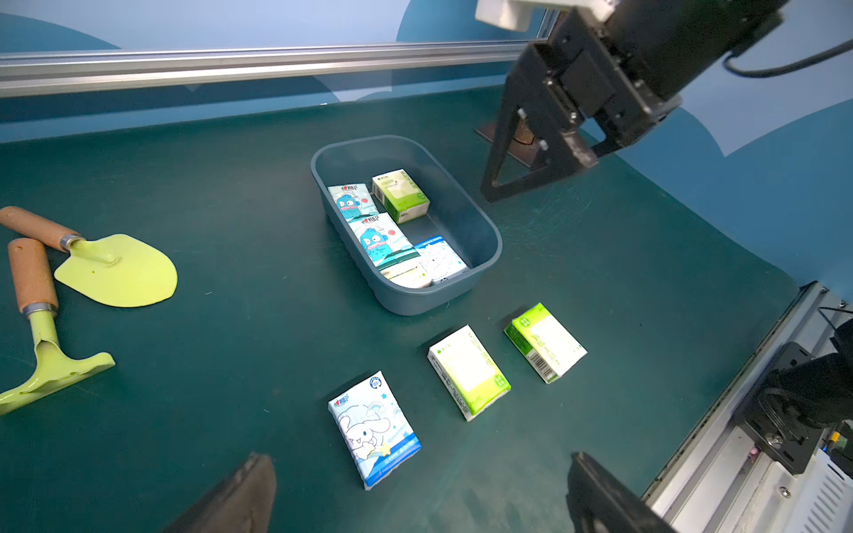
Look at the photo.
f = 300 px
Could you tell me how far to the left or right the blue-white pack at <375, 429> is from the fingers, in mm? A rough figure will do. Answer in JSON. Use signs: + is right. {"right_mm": -37}
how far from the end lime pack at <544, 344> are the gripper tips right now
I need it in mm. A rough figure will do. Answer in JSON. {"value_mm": 258}
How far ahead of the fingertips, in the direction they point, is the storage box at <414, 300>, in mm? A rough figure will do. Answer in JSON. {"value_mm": 201}
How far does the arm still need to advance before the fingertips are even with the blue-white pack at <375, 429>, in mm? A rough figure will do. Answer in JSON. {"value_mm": 106}
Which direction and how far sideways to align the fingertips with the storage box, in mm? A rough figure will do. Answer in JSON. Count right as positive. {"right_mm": -6}
